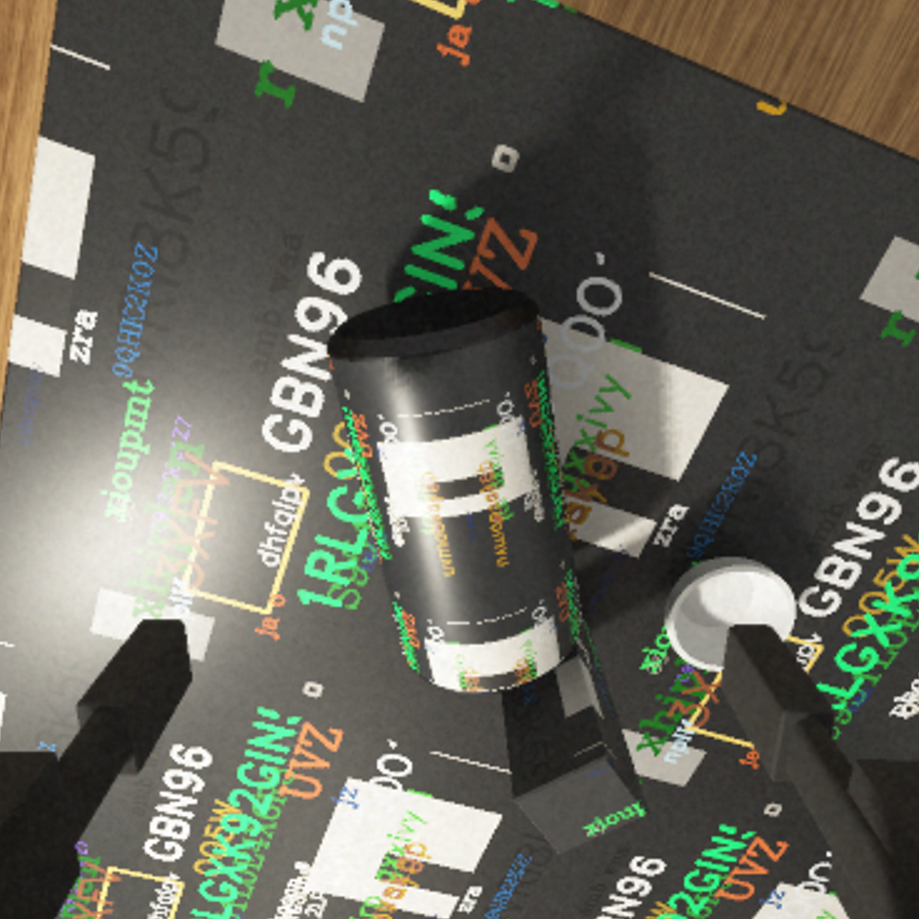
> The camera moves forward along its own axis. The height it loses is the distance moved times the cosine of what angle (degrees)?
25
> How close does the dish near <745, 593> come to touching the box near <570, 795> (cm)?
2.9
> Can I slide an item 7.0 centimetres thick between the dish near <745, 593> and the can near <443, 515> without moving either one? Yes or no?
no
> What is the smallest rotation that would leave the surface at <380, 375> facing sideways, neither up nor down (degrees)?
64
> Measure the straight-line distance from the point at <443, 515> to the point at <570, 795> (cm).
9.5
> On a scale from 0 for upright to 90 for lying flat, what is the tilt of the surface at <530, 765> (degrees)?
0
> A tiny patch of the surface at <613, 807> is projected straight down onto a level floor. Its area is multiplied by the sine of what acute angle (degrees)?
90
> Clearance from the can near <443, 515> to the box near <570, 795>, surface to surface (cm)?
0.7
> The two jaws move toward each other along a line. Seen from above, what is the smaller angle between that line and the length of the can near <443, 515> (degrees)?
79
